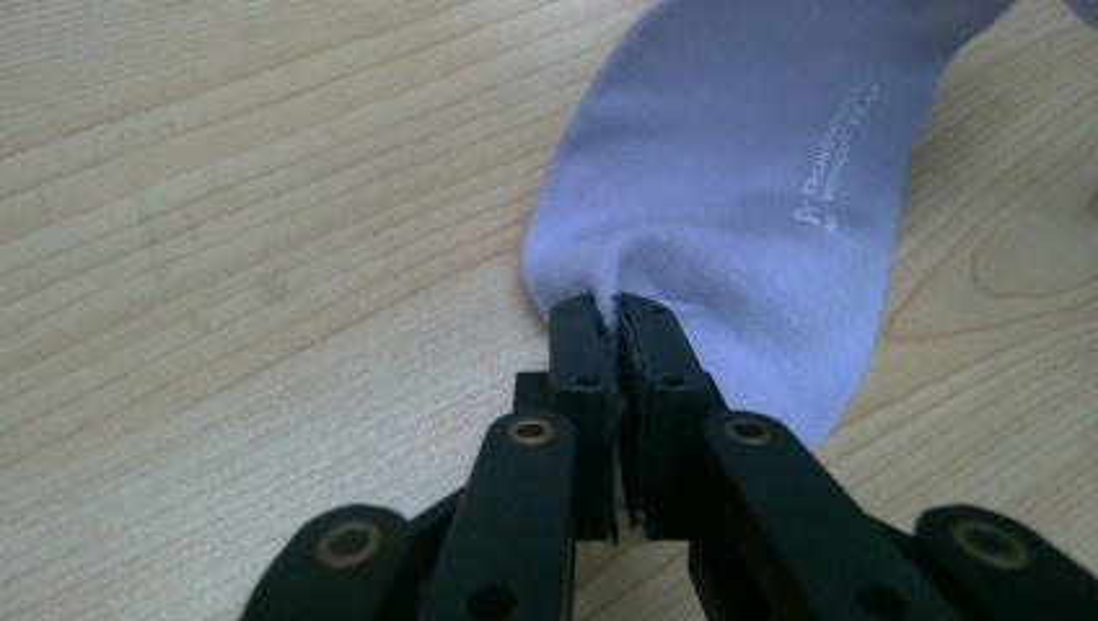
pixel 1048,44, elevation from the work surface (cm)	0
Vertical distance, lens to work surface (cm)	11
